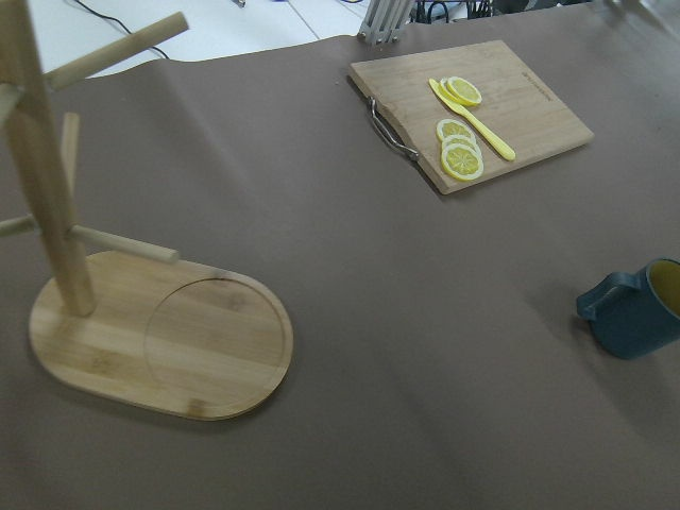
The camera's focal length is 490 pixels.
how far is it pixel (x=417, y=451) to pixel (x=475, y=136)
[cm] About 43.5 cm.
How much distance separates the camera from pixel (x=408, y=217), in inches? About 23.2 in.
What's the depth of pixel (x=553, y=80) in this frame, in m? About 0.865 m.
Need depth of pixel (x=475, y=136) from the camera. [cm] About 68.3 cm.
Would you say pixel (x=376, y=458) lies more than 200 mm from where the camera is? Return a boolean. True
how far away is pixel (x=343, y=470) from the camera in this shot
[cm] About 41.2 cm.
